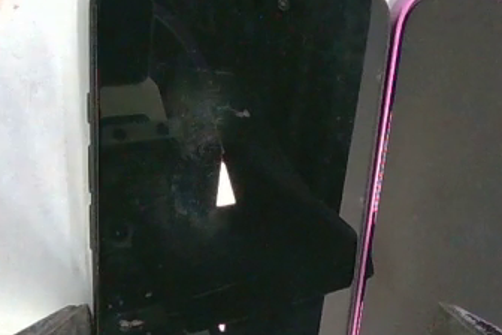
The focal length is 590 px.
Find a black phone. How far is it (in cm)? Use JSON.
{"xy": [214, 220], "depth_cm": 14.9}
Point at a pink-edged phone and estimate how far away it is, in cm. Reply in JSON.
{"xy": [475, 220], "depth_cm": 17.2}
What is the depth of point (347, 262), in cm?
16.4
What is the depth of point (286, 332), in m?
0.17
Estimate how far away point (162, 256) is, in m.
0.15
